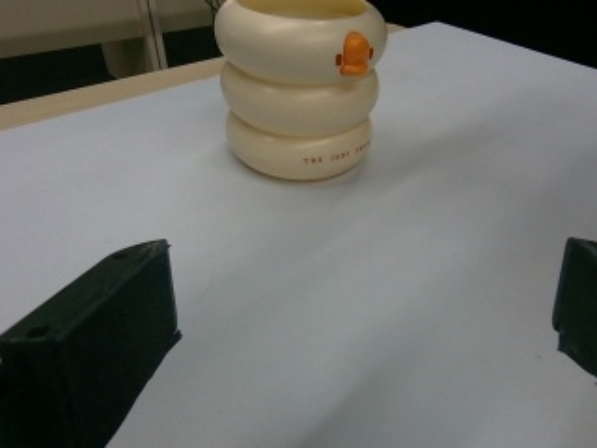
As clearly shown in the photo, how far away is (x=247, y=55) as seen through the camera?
0.226 metres

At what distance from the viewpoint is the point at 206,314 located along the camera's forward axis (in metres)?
0.197

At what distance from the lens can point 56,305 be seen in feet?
0.222

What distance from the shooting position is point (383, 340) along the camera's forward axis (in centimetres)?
18.5

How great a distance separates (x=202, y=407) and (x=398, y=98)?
322 millimetres

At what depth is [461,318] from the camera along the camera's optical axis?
19.3 cm

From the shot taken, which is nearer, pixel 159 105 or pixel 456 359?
pixel 456 359

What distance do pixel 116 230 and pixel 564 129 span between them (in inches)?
14.32

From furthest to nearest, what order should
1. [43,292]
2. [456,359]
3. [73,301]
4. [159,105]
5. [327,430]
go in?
[159,105] > [43,292] > [456,359] > [327,430] > [73,301]

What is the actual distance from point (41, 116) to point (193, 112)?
0.120m

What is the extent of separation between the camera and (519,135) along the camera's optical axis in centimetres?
33.2

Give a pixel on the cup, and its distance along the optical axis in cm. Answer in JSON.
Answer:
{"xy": [303, 88], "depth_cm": 23.3}

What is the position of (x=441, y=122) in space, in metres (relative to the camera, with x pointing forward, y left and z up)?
(0.348, -0.126, 0.090)

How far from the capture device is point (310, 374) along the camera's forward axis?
17.3 centimetres

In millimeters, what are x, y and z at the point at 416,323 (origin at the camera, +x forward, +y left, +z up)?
(191, -57, -48)

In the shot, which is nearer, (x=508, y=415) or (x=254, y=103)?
(x=508, y=415)

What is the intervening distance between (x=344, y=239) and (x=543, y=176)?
0.552ft

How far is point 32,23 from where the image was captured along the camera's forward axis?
1.431 metres
